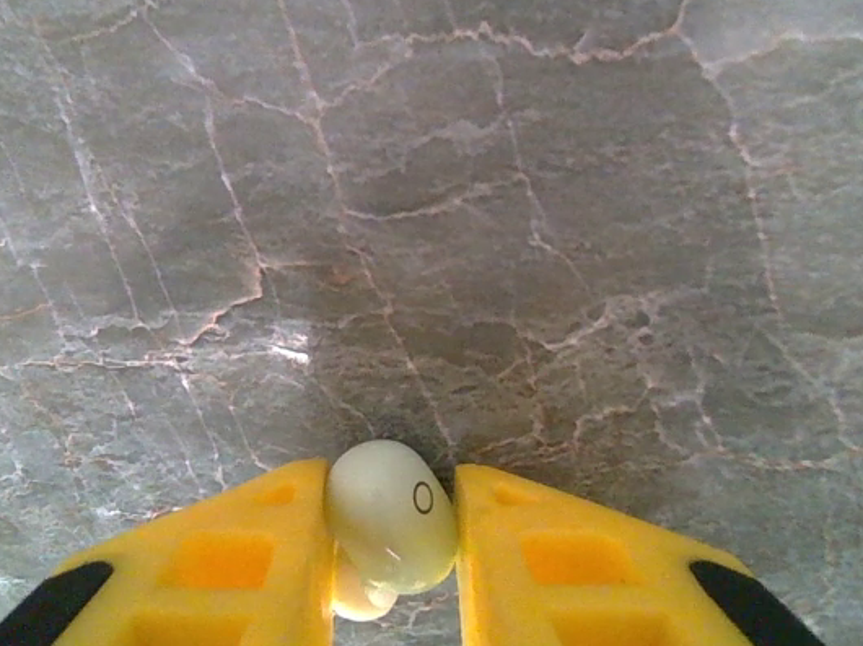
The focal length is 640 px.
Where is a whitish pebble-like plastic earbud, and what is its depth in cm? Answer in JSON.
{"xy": [388, 510], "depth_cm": 8.2}
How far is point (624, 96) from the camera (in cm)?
6.7
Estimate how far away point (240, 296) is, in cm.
8.9
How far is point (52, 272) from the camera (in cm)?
9.5
